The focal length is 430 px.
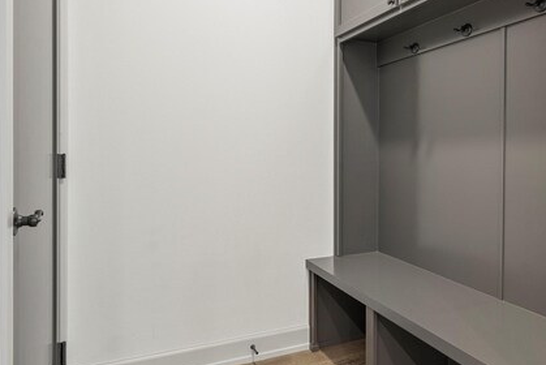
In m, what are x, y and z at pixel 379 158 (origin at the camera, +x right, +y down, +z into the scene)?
(0.64, -0.15, 2.48)

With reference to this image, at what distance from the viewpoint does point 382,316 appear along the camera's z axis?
184cm

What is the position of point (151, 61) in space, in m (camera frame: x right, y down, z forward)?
(-0.58, -0.59, 2.10)

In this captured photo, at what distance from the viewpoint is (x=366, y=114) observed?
8.04 feet

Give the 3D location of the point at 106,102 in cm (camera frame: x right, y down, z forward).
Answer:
(-77, -38, 205)

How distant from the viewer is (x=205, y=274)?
229 cm

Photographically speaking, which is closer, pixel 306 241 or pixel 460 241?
pixel 460 241

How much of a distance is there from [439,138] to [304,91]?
0.81m

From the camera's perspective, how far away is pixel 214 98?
2.21 m

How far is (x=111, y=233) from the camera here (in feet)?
6.97

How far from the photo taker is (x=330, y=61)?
243 cm

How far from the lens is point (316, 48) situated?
239 cm

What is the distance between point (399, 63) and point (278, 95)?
695 mm

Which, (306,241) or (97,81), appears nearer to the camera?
(97,81)

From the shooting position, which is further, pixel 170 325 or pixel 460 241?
pixel 170 325

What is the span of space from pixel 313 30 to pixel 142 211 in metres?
1.33

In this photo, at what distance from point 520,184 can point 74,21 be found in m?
2.04

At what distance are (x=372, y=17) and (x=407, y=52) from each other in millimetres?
287

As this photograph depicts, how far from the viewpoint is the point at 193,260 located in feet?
7.44

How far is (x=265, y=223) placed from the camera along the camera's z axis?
93.8 inches

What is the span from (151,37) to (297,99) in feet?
2.68
